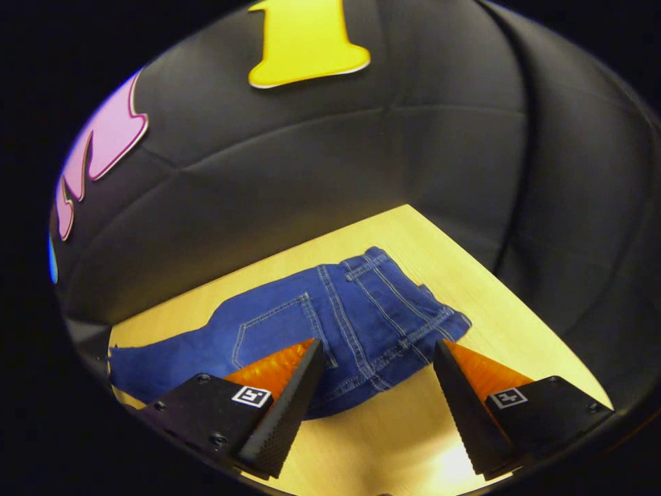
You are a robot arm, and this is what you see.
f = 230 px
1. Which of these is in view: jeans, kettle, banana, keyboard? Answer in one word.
Jeans
2. Which lies at the greater depth: the wooden table at pixel (519, 324) or point (504, 300)?
point (504, 300)
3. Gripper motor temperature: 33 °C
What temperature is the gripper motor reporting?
33 °C
4. Checking: how far is the point at pixel (271, 330) from my camera right now? Answer in centimeters.
23.2 cm
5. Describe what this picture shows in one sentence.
A pair of folded dark blue jeans with pale stitching lies on a light wooden surface in front of a dark backdrop, with two gripper fingers reaching in from below.
6. dist the point at pixel (271, 330) to the wooden table at pixel (519, 324)? Answer in centimeters.
28.3 cm
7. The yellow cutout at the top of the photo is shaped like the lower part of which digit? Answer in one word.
One
